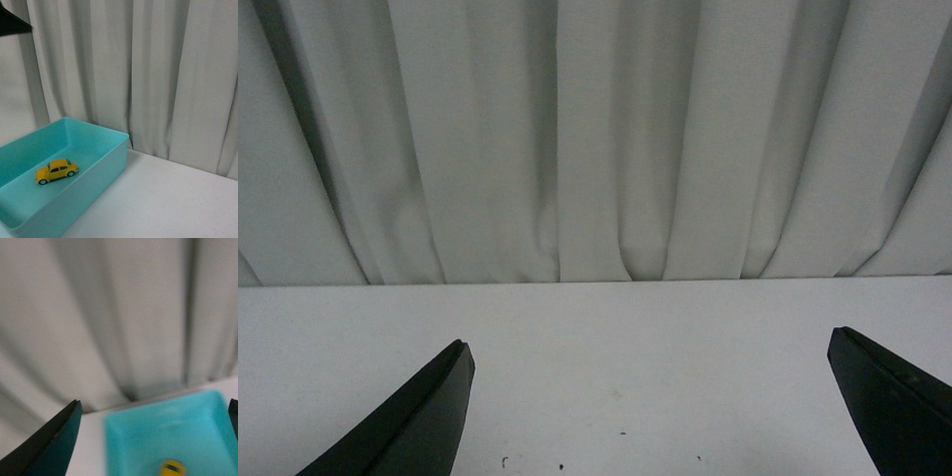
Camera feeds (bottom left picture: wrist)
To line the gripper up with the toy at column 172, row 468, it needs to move 7 centimeters right.
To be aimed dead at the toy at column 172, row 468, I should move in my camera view down.
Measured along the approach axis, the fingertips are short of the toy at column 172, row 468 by 15 centimeters.
